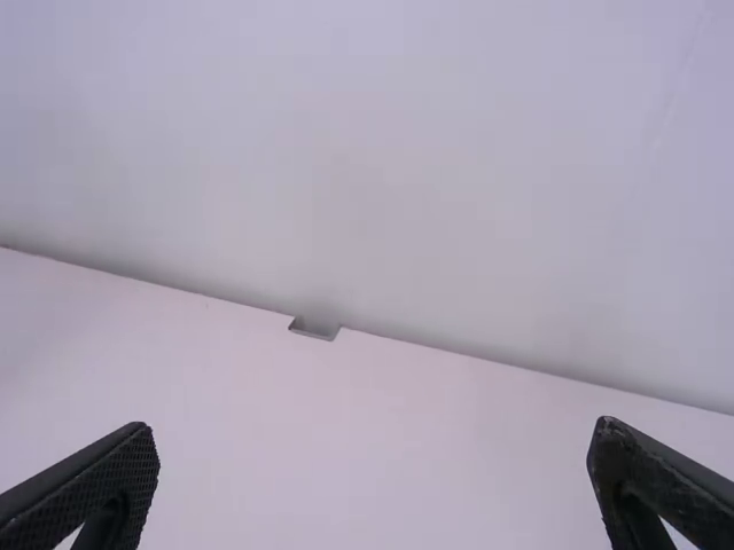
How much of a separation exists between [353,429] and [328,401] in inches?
1.80

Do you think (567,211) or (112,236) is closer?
(567,211)

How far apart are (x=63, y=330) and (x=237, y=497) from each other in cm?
34.4

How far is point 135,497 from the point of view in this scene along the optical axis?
87 mm

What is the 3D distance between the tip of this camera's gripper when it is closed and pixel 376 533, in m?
0.335

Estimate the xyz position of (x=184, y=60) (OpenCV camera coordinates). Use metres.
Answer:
(-0.205, -0.245, 0.496)

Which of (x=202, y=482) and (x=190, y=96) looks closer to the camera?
(x=202, y=482)

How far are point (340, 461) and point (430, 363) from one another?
17.4 cm

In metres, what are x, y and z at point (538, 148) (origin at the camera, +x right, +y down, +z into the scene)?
(0.167, -0.130, 0.439)

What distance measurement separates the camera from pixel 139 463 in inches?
3.48

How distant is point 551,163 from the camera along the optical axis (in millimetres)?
443

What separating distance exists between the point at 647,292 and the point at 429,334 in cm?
25.5

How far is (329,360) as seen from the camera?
0.547 m

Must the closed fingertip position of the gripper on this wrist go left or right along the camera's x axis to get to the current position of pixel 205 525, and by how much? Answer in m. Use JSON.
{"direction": "left", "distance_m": 0.137}

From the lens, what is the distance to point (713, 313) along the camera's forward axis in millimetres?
474

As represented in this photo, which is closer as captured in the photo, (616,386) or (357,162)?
(357,162)

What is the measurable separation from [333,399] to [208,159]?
0.328 m

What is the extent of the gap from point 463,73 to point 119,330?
50.5cm

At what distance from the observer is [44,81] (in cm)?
56.4

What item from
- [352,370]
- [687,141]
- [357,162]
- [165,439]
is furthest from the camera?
[352,370]

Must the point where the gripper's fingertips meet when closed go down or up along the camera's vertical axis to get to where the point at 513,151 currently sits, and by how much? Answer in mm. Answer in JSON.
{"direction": "up", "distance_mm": 163}

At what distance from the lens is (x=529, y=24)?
0.389 m

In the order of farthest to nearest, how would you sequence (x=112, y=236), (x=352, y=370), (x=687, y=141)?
(x=112, y=236)
(x=352, y=370)
(x=687, y=141)

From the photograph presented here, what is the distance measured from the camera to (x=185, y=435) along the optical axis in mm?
447

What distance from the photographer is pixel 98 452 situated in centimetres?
7.7

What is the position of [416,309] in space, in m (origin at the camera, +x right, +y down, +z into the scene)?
(0.062, 0.038, 0.582)

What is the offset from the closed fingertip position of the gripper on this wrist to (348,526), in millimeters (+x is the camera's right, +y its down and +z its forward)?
(-18, 175, 286)
